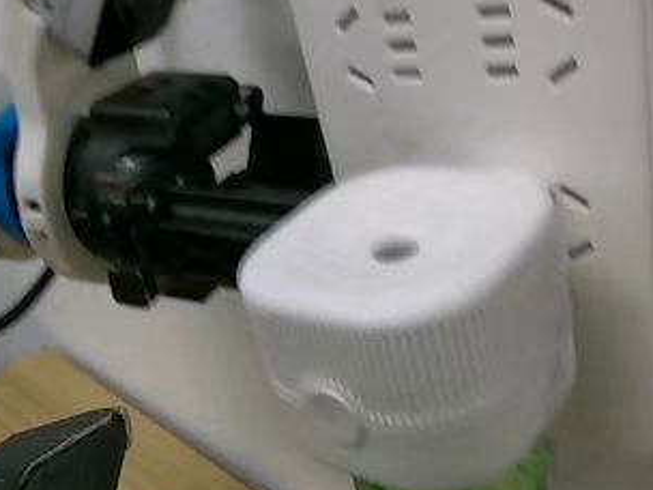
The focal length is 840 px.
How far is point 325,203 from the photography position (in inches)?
7.08

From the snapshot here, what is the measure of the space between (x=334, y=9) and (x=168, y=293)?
103 millimetres

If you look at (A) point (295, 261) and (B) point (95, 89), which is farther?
(B) point (95, 89)

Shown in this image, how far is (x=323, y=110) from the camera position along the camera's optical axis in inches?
8.57

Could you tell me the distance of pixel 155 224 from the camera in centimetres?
23.0

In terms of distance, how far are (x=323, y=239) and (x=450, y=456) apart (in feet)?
0.157

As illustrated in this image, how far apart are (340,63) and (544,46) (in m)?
0.055

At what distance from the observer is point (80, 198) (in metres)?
0.240

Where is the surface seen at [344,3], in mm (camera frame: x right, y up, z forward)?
(4, 53, 193)

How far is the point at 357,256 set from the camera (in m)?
0.155

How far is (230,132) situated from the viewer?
0.245 m

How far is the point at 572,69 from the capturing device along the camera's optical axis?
6.54 inches

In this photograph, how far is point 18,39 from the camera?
0.223m

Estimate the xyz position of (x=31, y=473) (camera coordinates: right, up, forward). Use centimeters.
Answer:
(-2.7, -2.1, 7.6)

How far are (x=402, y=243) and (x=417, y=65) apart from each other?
0.048 m

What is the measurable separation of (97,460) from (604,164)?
11.9cm

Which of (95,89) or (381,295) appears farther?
(95,89)

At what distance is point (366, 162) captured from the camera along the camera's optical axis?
21.6 centimetres

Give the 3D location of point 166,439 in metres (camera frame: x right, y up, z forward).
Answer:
(-0.104, -0.127, 0.539)

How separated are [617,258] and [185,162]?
11.8 cm
